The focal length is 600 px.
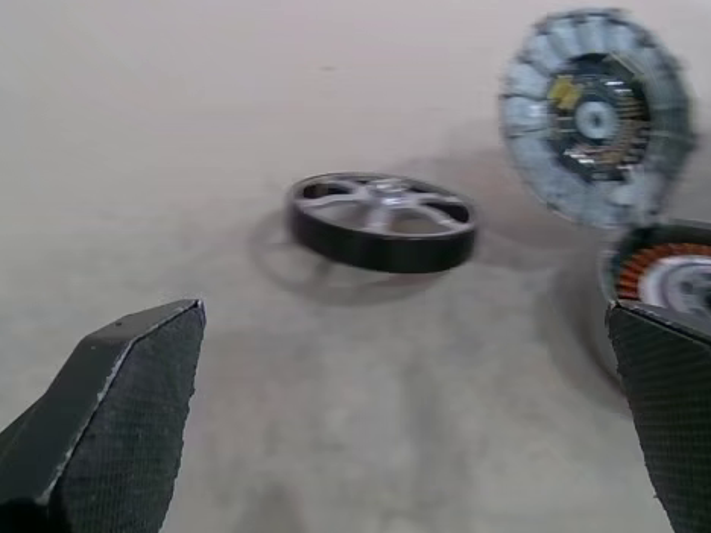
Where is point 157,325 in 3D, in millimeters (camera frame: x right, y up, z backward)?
(-28, -8, -83)

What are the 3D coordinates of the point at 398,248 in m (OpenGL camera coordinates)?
(0.016, 0.007, -0.232)

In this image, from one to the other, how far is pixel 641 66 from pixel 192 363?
0.237 m

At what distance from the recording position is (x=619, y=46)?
0.254m

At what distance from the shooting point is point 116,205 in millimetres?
283

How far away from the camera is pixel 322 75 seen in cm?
38.1

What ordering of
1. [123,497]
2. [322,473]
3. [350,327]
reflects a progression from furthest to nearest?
1. [350,327]
2. [322,473]
3. [123,497]

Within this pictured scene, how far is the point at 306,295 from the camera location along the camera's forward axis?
24.6cm

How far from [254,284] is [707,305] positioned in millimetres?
177

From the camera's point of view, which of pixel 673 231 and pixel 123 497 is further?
pixel 673 231

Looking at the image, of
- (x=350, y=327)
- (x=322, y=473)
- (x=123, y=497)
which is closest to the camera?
(x=123, y=497)

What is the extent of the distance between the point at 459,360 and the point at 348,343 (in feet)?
0.137

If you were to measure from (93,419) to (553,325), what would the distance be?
0.673ft

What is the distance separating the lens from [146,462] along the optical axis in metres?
0.076

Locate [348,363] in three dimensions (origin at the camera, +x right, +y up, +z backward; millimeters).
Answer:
(-3, -36, -222)

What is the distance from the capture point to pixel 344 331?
23.3 centimetres

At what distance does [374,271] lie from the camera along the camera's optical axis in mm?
258

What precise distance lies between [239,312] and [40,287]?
8.4 cm

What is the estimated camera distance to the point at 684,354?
8.0cm

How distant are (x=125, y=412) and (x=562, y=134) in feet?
0.732

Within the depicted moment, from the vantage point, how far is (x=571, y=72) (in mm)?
253

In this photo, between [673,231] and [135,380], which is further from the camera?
[673,231]

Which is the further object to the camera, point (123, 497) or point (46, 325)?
point (46, 325)
